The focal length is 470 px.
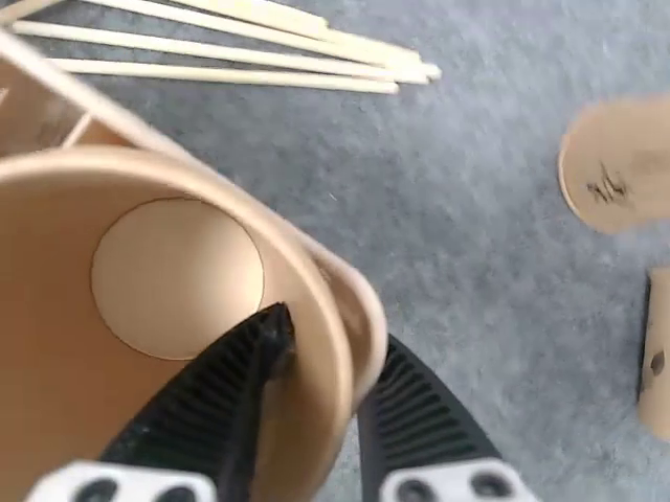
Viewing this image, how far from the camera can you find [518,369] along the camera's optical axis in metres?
0.272

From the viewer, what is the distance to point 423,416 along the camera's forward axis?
9.2cm

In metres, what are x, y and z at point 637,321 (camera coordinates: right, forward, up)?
(0.182, 0.283, -0.045)

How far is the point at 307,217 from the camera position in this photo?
0.792ft

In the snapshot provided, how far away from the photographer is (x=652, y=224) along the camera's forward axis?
0.906ft

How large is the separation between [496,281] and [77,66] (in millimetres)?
235

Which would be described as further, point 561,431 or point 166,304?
point 561,431

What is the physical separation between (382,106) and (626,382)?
220 millimetres

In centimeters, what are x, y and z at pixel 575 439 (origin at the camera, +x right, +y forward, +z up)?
(14.7, 28.5, -11.7)

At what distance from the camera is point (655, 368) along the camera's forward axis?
24.5 centimetres

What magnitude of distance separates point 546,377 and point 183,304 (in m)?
0.209

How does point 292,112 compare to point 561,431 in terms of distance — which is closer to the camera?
point 292,112

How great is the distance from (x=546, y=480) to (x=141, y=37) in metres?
0.328

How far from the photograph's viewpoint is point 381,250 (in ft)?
0.821

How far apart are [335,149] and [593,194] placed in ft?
0.443

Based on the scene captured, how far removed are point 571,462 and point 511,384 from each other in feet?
0.221

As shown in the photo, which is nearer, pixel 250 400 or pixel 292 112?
pixel 250 400

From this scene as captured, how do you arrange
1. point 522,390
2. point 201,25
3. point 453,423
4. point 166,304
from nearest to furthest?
point 453,423
point 166,304
point 201,25
point 522,390

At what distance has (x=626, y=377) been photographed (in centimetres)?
28.6

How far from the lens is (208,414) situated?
92 millimetres

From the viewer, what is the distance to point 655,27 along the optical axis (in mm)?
266

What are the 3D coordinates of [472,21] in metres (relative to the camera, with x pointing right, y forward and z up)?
(0.074, 0.247, 0.116)

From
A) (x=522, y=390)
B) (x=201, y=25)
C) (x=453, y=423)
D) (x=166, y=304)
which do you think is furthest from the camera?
(x=522, y=390)
